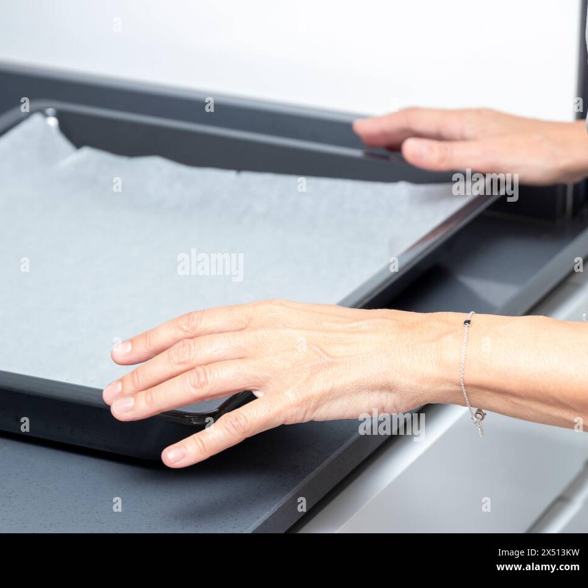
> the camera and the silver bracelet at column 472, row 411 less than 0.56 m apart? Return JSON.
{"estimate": false}
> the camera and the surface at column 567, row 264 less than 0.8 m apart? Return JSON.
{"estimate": false}
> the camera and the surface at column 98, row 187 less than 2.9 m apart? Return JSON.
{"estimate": true}
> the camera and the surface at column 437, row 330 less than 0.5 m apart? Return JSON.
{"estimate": false}
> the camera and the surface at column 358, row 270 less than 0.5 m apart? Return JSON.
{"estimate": false}
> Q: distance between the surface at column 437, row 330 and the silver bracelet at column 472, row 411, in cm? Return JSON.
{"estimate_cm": 4.6}
